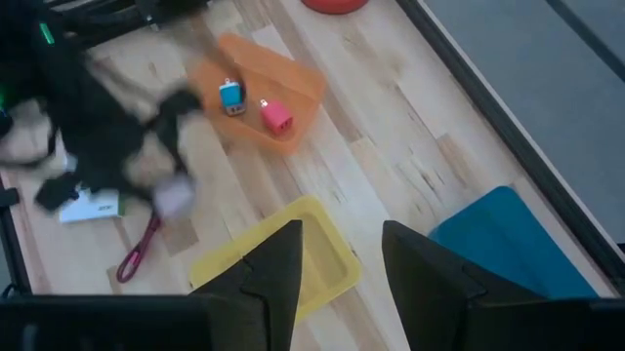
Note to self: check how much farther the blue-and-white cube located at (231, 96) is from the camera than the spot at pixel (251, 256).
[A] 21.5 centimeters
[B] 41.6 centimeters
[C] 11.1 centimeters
[B] 41.6 centimeters
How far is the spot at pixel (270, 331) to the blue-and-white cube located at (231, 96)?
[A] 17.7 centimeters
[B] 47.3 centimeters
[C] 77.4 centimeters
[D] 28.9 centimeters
[B] 47.3 centimeters
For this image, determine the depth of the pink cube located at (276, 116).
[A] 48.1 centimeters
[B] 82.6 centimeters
[A] 48.1 centimeters
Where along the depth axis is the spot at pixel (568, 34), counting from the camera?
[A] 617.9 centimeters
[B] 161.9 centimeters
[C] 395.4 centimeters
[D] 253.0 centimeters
[B] 161.9 centimeters
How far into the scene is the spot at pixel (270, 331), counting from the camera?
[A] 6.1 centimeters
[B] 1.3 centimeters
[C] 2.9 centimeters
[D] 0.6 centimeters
[A] 6.1 centimeters
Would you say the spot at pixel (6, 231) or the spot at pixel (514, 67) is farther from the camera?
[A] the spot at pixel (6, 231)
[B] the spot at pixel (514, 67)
[B] the spot at pixel (514, 67)
